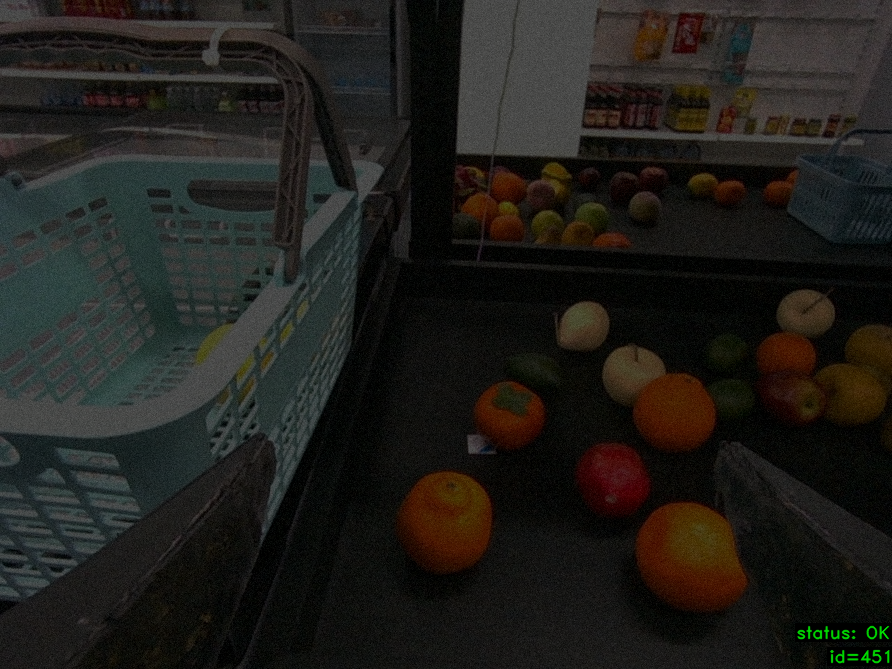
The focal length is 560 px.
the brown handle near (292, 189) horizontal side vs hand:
Left
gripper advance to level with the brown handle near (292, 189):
221 millimetres
